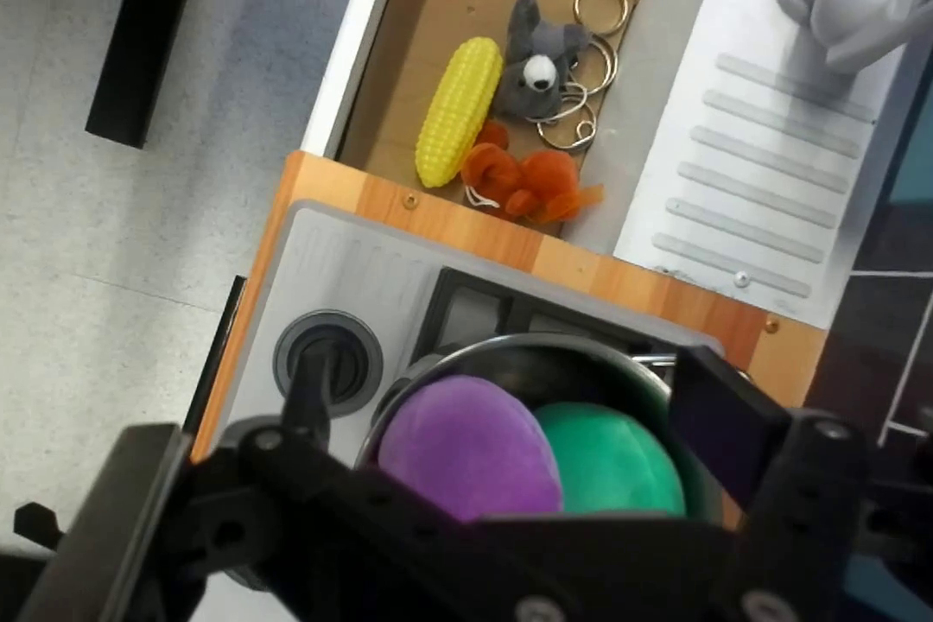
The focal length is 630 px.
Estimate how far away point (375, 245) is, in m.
0.286
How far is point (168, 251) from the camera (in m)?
0.832
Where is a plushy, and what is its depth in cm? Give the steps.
Location: (544, 46)
Endpoints: (504, 53), (570, 70)
Apparent span = √((570 − 504)² + (70 − 53)²) = 68 px
Real span ≈ 3.9 cm
Distance from the camera = focal length × real span ÷ apparent span = 630 × 3.9 ÷ 68 = 36.1 cm
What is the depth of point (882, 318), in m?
0.276
